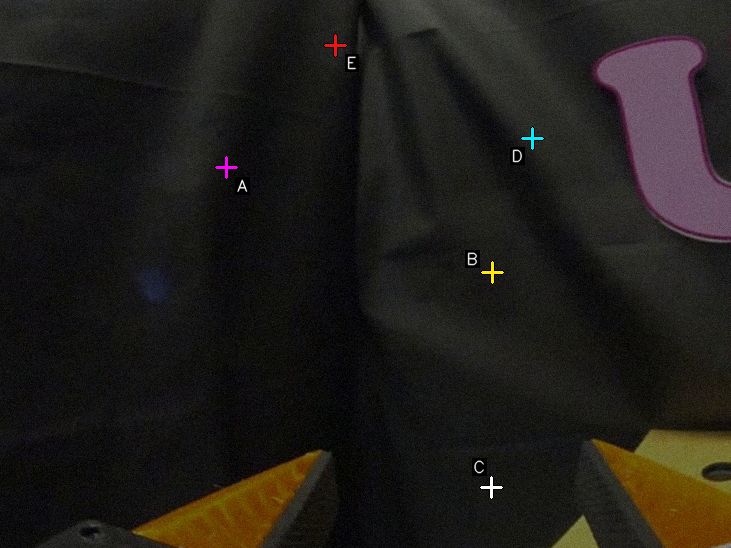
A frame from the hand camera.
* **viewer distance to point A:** 51 cm
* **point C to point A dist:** 67 cm
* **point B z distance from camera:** 67 cm
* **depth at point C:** 69 cm
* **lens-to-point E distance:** 66 cm
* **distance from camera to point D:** 61 cm
